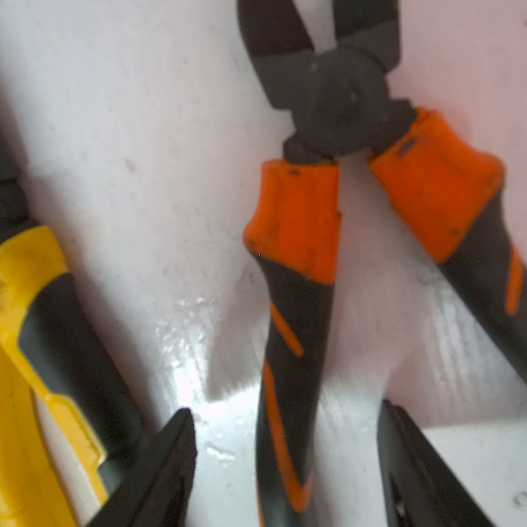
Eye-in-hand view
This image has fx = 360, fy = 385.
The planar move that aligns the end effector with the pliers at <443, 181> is 2.6 centimetres to the right and 6.5 centimetres up.
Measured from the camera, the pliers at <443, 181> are 6.4 centimetres away.
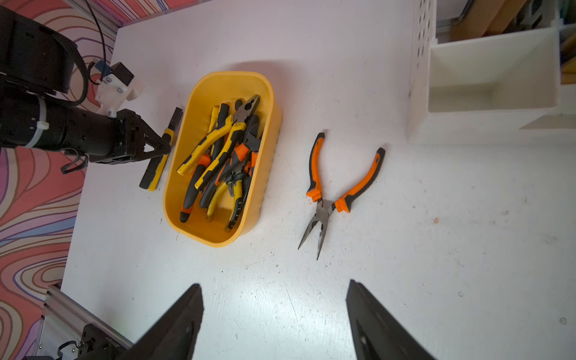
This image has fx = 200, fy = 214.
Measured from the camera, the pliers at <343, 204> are 27.1 centimetres away.
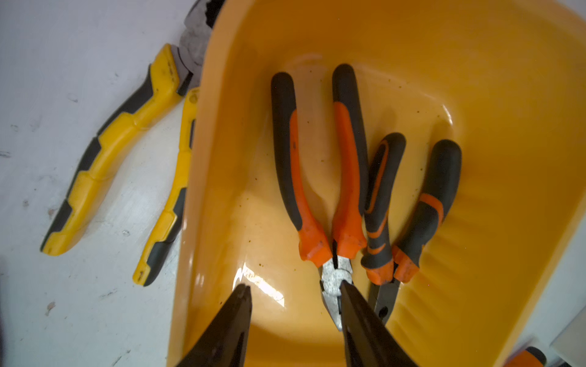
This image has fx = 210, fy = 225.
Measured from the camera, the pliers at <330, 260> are 13.4 centimetres away.
